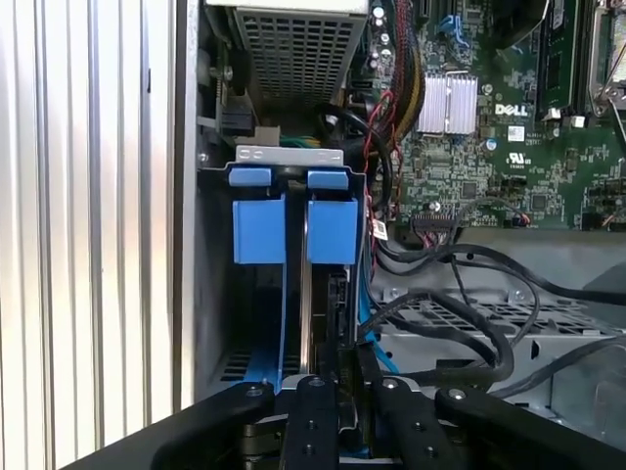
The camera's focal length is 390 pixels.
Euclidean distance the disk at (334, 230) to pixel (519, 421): 9.4 cm
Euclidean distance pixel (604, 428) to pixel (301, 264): 17.1 cm
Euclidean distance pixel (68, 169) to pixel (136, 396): 18.5 cm
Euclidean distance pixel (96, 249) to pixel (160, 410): 13.9 cm
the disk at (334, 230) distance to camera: 16.0 cm
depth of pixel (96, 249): 30.1 cm
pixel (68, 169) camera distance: 29.6 cm
